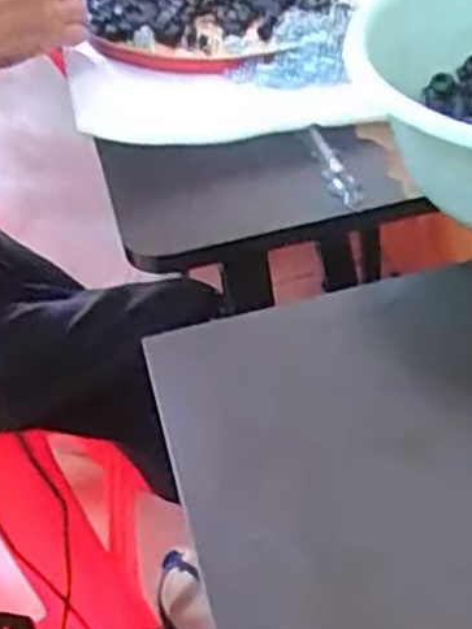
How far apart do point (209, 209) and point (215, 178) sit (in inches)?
1.30

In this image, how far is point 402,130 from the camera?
47.9 cm

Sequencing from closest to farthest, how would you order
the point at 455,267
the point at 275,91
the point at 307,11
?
the point at 455,267 < the point at 275,91 < the point at 307,11

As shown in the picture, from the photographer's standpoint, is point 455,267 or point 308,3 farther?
point 308,3

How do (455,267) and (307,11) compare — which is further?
(307,11)

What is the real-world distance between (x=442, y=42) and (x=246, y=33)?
0.513ft

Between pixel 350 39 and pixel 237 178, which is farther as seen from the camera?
pixel 237 178

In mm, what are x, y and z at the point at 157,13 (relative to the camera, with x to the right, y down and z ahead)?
(-61, -245, 767)

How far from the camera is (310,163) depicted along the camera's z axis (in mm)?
611

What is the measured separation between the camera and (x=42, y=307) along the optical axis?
2.665 feet

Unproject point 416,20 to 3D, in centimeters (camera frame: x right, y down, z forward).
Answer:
(14.2, -22.7, 69.7)

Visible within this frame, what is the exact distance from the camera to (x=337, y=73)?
0.665 metres

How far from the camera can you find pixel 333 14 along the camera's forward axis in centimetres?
72.9

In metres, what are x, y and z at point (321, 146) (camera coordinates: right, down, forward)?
(0.061, -0.115, 0.618)

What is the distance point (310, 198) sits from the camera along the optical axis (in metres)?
0.586

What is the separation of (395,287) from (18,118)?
690 millimetres

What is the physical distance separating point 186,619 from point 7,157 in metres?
0.617

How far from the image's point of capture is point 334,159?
0.605 m

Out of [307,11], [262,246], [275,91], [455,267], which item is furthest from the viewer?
[307,11]

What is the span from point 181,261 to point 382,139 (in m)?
0.169

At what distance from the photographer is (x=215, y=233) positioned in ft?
1.855

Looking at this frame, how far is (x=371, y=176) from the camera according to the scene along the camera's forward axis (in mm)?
593

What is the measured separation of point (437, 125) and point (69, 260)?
71.8 cm
